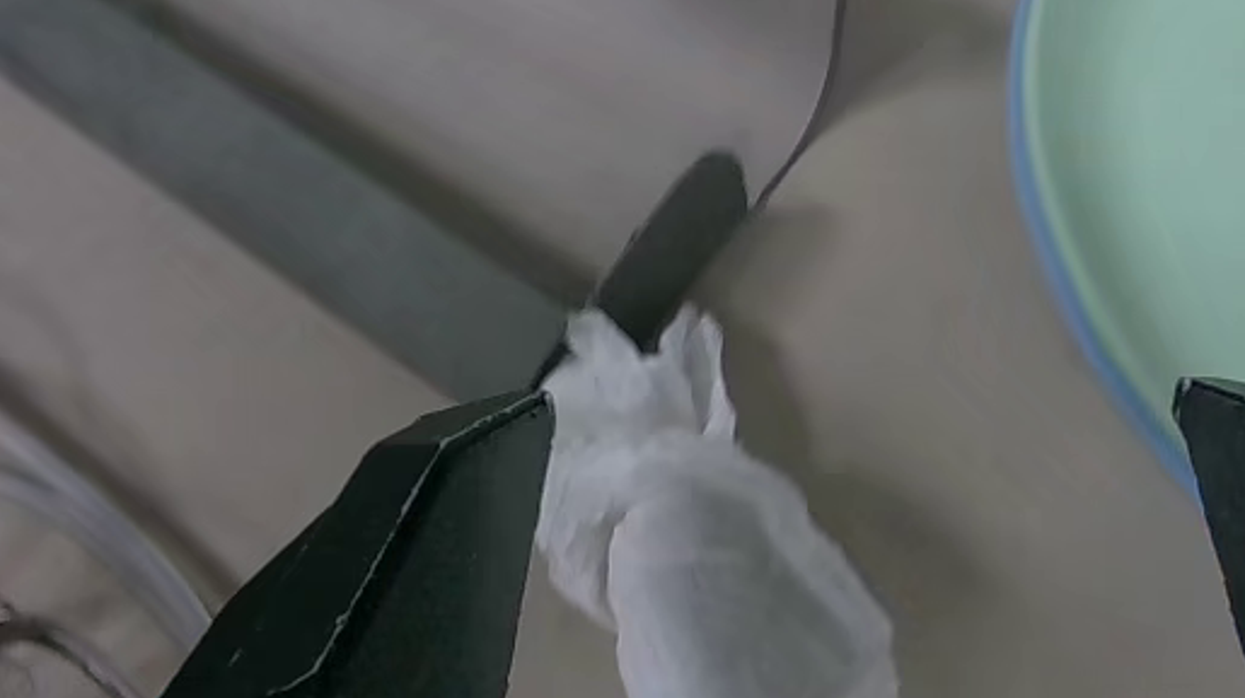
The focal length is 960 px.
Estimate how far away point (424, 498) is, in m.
0.07
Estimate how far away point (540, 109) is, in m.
0.18
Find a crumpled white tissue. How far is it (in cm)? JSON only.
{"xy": [724, 585], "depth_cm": 12.1}
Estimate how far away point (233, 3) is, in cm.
19.7
